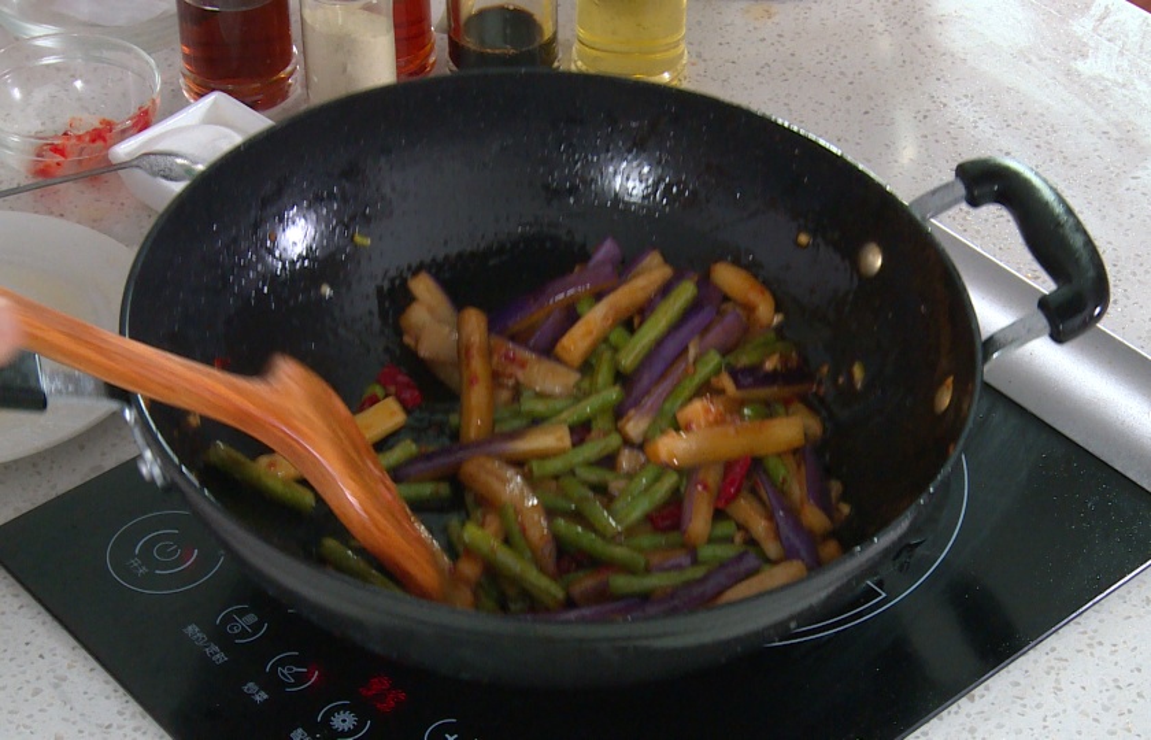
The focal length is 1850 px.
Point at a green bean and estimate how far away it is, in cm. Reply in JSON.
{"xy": [677, 537], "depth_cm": 69.3}
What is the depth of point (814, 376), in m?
0.75
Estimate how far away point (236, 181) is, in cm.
70.8
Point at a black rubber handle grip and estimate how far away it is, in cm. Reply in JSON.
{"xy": [1046, 240], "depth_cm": 65.6}
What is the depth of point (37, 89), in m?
0.86
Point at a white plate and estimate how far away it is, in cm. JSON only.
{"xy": [187, 140], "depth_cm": 79.4}
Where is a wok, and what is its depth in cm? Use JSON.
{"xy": [525, 230], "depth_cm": 78.8}
